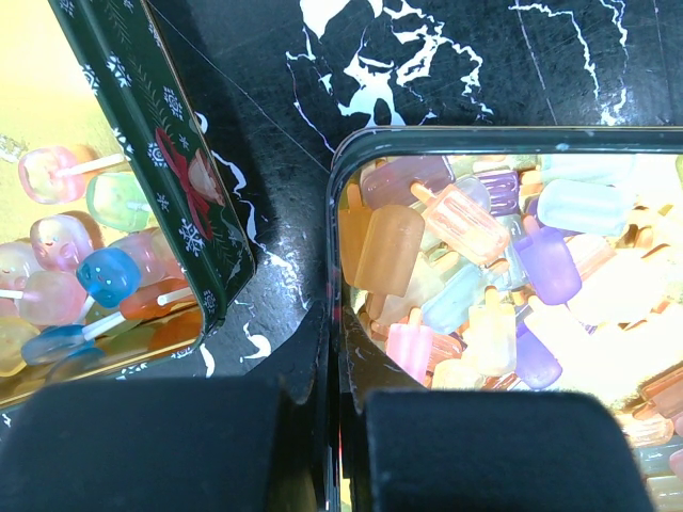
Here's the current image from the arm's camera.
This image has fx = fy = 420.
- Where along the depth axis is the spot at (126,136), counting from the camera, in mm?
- Its depth is about 104 mm.
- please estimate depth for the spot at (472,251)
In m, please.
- 0.136 m.
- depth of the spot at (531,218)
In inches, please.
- I'd estimate 5.3 in.
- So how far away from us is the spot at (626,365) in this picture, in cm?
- Roughly 15.7 cm from the viewpoint.
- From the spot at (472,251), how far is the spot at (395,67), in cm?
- Somewhere around 6.9 cm.
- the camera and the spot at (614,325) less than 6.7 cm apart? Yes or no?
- No
